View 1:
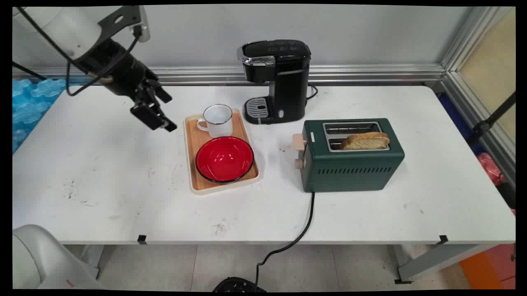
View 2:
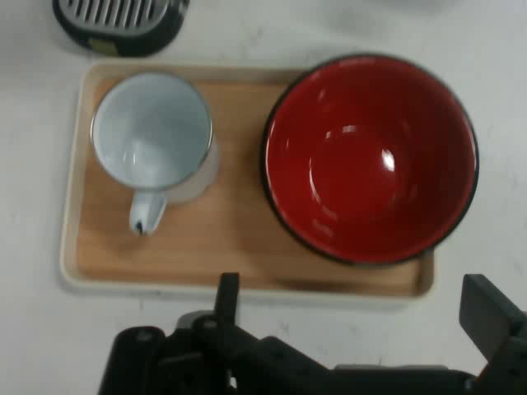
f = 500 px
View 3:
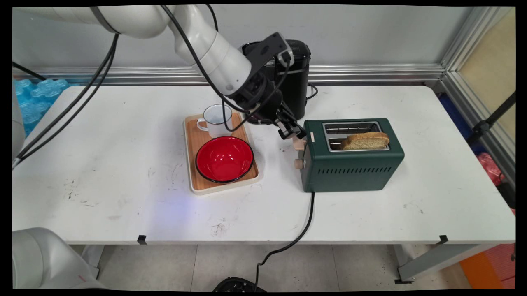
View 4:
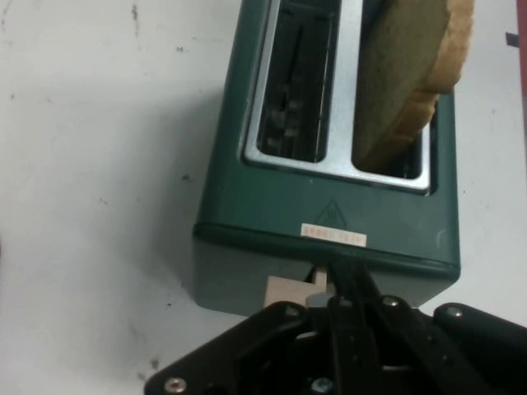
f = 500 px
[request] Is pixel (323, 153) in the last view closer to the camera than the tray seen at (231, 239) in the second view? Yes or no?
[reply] yes
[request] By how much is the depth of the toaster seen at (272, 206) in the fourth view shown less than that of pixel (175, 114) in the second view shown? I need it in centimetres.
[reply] 14.6
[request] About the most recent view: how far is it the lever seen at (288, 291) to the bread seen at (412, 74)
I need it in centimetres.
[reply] 12.3
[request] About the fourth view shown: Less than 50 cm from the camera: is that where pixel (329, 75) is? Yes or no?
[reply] yes
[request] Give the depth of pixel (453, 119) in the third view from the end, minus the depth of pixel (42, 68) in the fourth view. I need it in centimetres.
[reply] -6.0
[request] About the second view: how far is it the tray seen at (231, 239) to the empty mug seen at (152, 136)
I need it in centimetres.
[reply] 10.7
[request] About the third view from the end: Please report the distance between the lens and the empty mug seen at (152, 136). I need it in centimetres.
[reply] 38.3
